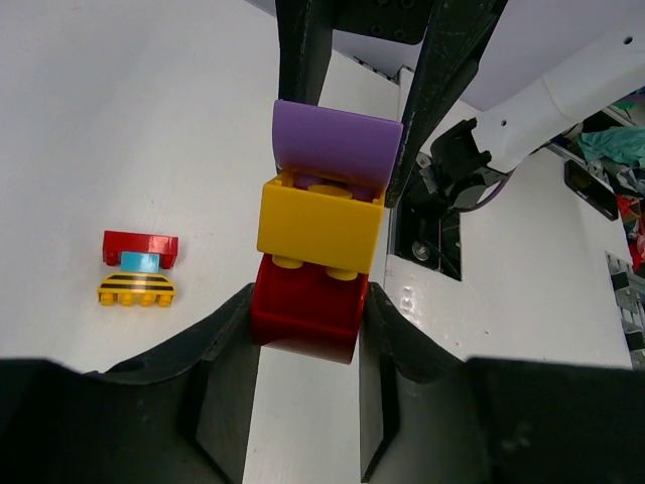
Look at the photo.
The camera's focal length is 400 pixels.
1. Depth estimate for the point at (407, 347), please.
0.087 meters.
2. Depth estimate for the point at (292, 362), please.
0.408 meters.
3. Depth estimate for the point at (415, 31), please.
0.161 meters.
